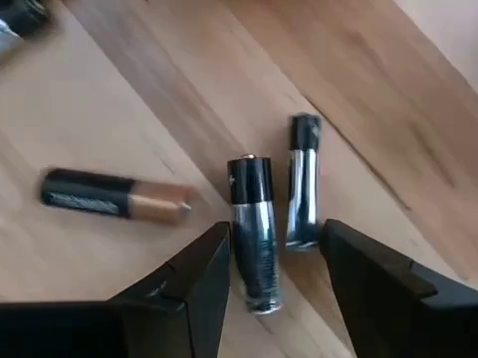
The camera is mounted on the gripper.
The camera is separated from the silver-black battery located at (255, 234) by 3.9in.
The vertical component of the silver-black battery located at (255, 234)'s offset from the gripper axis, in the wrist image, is 0.2in up.
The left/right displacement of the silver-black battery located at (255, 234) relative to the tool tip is 0.4in to the left.
